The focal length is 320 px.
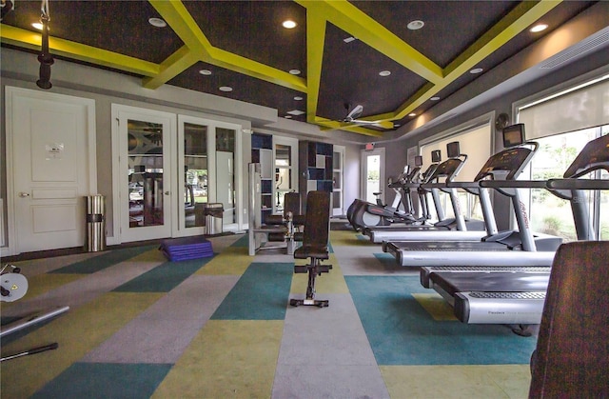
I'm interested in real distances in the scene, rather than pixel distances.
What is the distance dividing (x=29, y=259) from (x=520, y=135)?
20.5 feet

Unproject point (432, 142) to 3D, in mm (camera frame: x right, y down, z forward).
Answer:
(3333, -1487, 8359)

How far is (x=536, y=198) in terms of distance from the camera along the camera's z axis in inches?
192

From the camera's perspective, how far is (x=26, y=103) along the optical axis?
15.7 feet

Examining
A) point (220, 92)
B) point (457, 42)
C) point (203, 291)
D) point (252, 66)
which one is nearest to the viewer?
point (203, 291)

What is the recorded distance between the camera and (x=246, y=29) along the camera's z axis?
382cm

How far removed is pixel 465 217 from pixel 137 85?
6.96 metres

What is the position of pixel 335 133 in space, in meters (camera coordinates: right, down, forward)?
(0.98, -2.09, 10.22)

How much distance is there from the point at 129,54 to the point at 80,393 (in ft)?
15.0

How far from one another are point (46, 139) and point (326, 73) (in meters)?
4.54

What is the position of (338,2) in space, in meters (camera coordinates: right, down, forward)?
(0.34, -1.96, 3.19)

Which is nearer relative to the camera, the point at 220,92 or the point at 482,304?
the point at 482,304

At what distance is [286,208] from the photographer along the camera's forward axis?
620cm

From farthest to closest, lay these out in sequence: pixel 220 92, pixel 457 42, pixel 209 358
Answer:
pixel 220 92 > pixel 457 42 > pixel 209 358

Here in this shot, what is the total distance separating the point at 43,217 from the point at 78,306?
305cm

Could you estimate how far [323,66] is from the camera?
500 cm

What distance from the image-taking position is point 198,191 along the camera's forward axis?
6941 mm

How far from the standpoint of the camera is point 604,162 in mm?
2188

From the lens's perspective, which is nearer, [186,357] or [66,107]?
[186,357]

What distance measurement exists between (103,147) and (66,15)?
237cm

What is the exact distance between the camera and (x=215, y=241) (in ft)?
20.1

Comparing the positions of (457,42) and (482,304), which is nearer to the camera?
(482,304)

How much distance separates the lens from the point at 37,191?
493 centimetres
